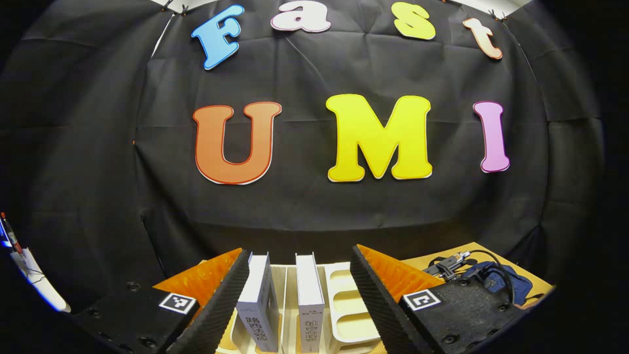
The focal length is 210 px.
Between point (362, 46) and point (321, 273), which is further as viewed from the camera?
point (362, 46)

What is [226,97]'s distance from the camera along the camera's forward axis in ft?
1.727

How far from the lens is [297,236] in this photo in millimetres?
588

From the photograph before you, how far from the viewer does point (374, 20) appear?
0.488 meters

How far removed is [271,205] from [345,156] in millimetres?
258

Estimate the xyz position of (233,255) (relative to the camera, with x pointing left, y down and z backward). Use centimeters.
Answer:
(5.7, 6.6, -13.3)

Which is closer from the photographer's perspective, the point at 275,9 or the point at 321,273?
the point at 321,273

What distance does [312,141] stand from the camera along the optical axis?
544 millimetres

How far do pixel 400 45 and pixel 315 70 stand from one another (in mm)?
313

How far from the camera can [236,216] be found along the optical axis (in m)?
0.582

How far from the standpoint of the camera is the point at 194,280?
0.091m

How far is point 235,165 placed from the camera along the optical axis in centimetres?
55.7

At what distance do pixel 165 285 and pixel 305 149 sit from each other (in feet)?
1.636

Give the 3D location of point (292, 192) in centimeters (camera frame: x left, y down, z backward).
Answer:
(5.9, 5.0, -56.5)

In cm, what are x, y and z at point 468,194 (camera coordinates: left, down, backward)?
(-52.0, 7.7, -55.6)

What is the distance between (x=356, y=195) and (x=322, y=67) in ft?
1.379

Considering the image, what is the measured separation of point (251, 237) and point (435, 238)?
60.0cm

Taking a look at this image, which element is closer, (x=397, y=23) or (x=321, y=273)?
(x=321, y=273)

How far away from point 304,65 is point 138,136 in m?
0.633

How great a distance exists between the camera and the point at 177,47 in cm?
48.6

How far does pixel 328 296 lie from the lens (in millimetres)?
281
